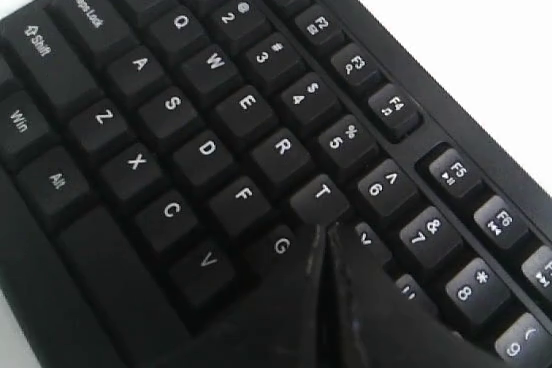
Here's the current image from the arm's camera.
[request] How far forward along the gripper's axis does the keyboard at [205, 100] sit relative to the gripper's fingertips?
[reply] About 5.4 cm.
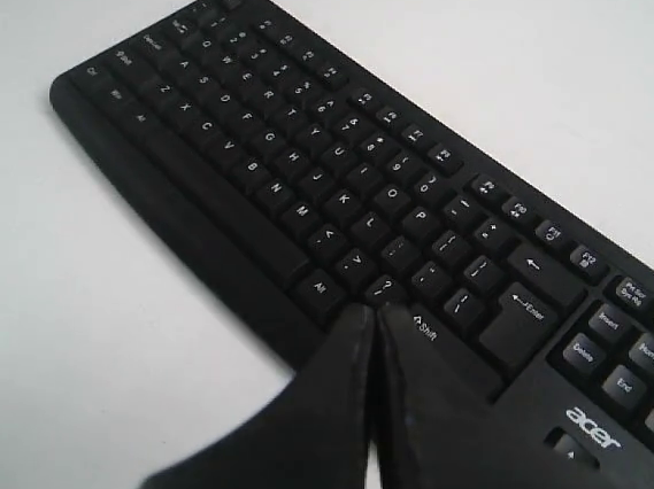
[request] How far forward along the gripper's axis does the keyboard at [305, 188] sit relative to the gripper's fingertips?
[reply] About 16.5 cm.
